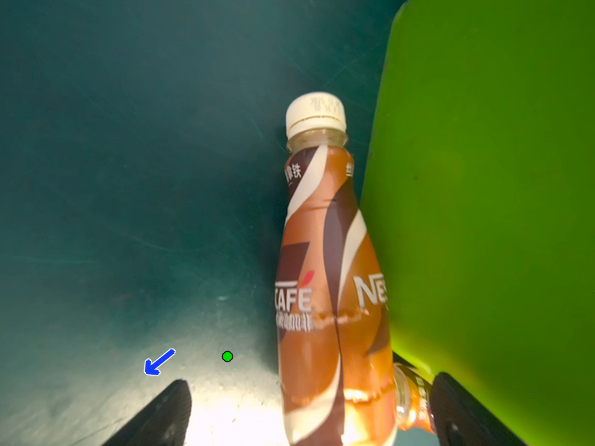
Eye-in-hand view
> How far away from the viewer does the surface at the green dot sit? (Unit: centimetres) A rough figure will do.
14 cm.
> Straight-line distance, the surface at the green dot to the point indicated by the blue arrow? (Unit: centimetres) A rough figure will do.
4 cm.
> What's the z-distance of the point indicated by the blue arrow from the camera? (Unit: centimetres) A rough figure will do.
12 cm.
